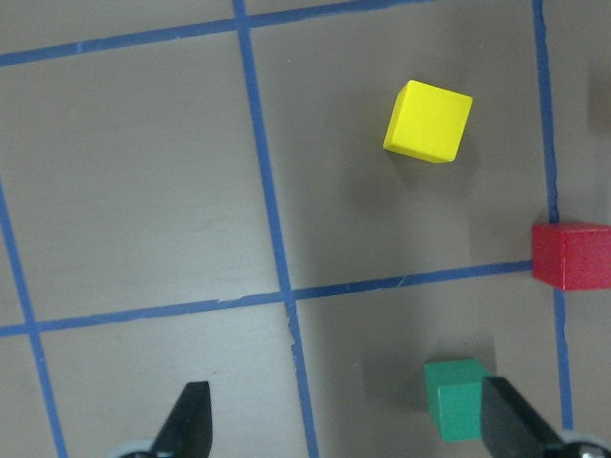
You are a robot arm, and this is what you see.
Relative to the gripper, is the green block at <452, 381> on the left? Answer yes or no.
no
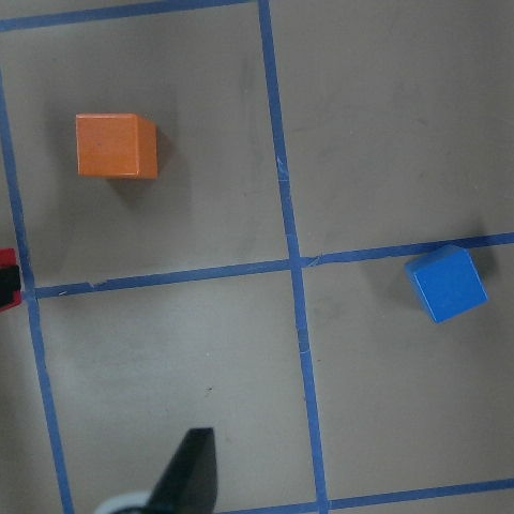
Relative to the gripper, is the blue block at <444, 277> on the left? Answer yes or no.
no
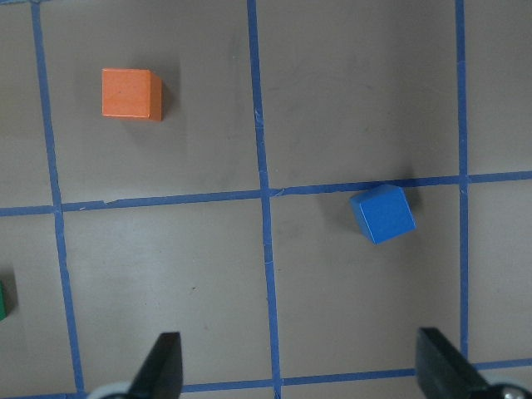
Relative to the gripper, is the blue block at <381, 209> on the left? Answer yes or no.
no
